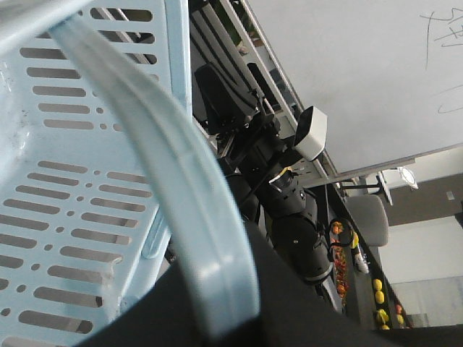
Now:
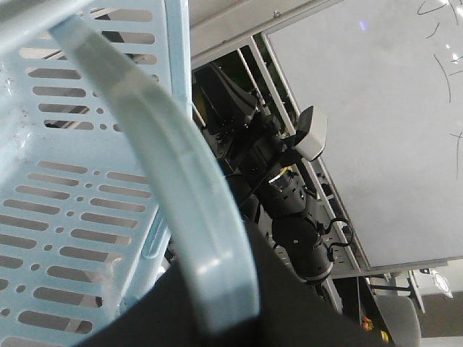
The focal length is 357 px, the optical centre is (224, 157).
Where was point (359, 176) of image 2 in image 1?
[323, 77]
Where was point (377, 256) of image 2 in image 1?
[344, 161]
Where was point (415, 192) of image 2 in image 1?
[383, 89]
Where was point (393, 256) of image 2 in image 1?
[361, 159]
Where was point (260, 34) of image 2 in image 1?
out of view
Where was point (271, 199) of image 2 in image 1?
moved
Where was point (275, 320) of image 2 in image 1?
on the gripper
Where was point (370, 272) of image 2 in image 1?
[337, 178]
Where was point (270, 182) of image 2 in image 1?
moved
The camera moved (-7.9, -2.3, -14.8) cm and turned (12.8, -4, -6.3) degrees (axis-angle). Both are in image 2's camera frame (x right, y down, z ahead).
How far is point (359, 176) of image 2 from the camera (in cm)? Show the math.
In image 1: (323, 77)
Lens distortion: small
With the camera's turn undone = (323, 77) rotated by (-12.8, 4, 6.3) degrees = (352, 170)
Shift in x = 352 - 359 = -7 px, too small to triangulate
Depth ≈ 129.3 cm
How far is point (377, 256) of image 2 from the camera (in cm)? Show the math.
In image 1: (344, 161)
Lens distortion: small
With the camera's turn undone = (344, 161) rotated by (-12.8, 4, 6.3) degrees = (371, 259)
Shift in x = 371 - 377 = -6 px, too small to triangulate
Depth ≈ 145.0 cm
